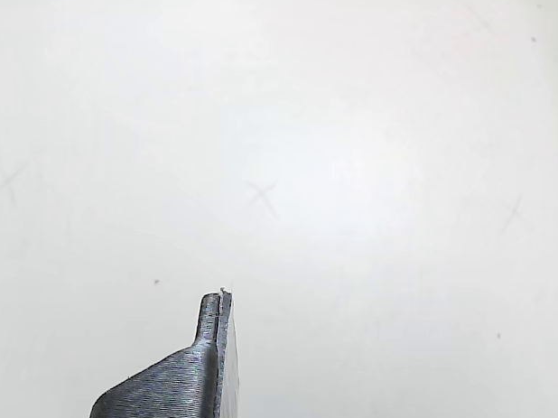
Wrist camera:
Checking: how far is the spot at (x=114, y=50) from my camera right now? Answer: 26.3 centimeters
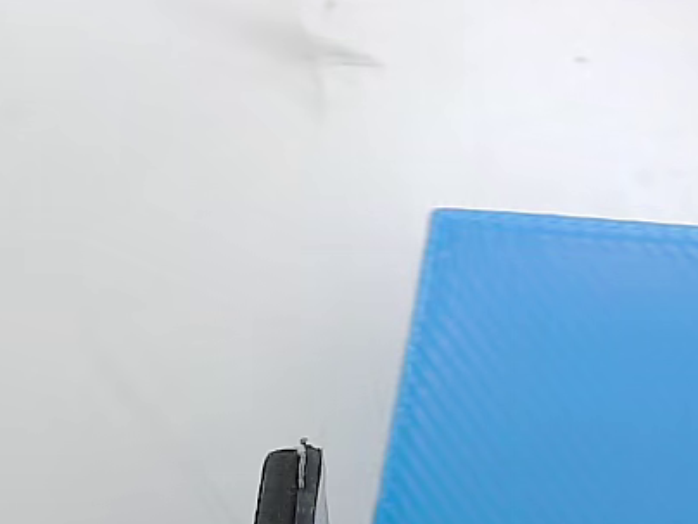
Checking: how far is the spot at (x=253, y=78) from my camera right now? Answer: 20.3 centimeters
